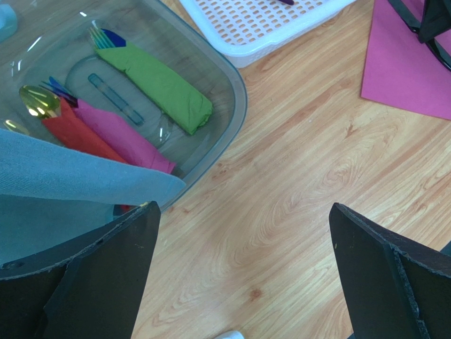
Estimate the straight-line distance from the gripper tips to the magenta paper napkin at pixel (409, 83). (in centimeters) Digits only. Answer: 42.9
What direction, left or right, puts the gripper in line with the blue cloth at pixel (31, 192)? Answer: left
